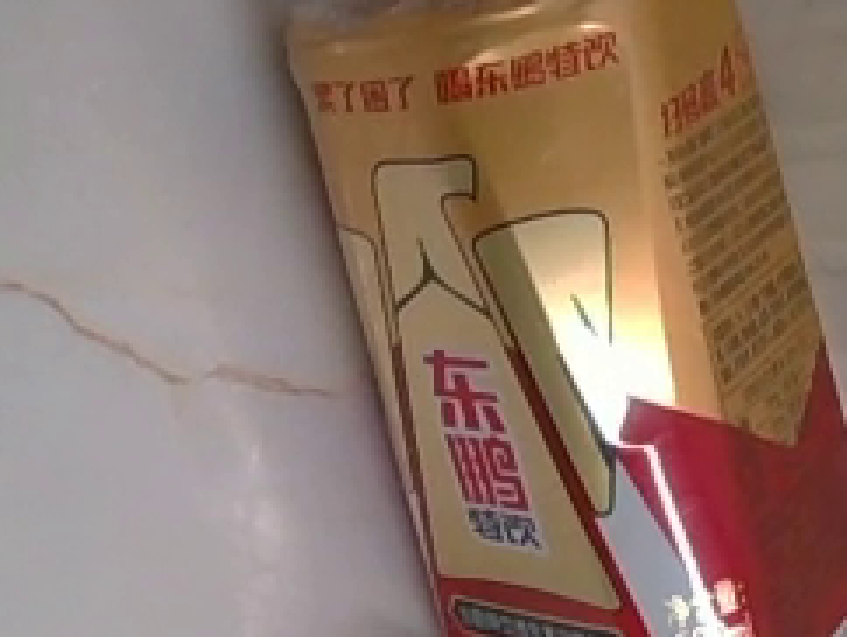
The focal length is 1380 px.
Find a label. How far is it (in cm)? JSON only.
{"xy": [565, 218], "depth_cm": 18.2}
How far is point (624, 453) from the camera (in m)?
0.191
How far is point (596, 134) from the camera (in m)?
0.179
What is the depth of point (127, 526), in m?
0.199
